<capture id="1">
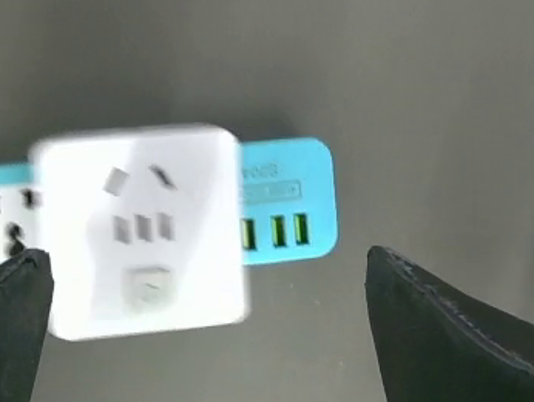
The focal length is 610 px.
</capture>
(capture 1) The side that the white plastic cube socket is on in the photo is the left.
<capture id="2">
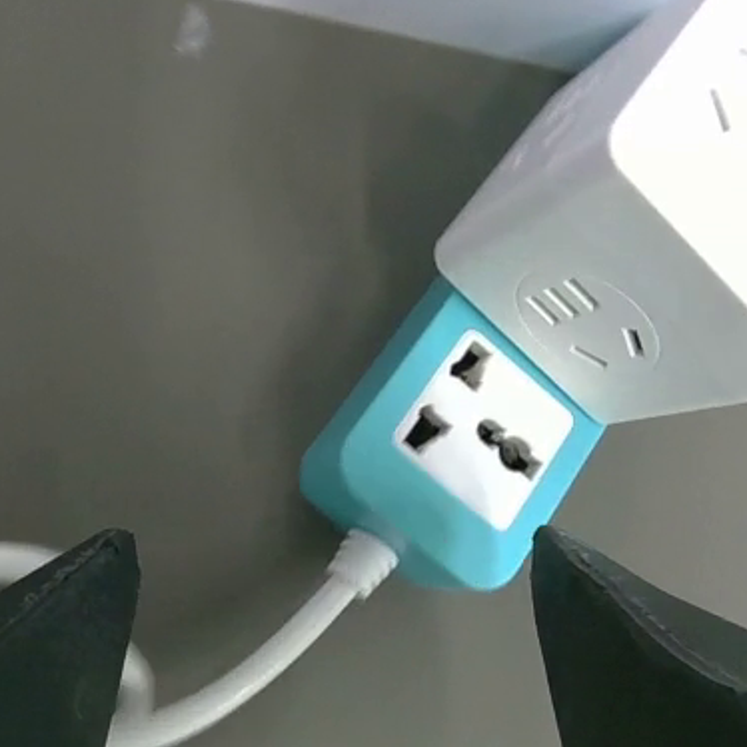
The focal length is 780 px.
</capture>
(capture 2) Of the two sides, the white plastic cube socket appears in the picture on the right.
